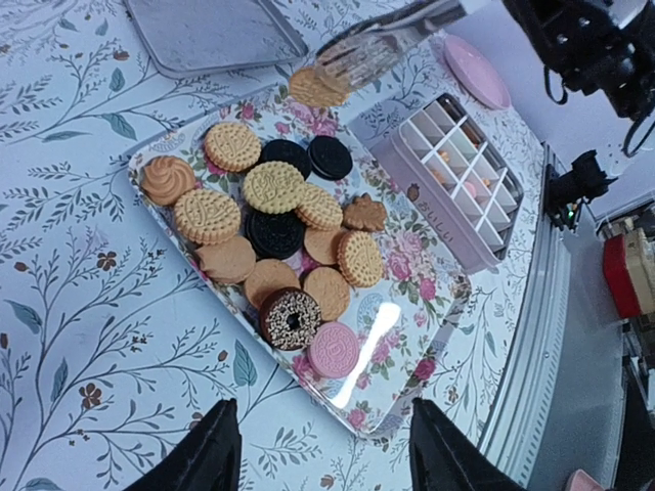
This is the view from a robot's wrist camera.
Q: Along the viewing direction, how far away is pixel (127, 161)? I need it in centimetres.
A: ~23.5 cm
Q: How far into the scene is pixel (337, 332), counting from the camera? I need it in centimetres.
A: ~26.2 cm
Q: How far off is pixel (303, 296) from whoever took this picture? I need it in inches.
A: ~9.4 in
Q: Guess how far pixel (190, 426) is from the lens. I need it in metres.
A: ~0.194 m
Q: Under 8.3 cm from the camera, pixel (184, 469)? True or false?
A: true
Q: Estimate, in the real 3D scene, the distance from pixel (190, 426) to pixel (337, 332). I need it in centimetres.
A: ~12.8 cm
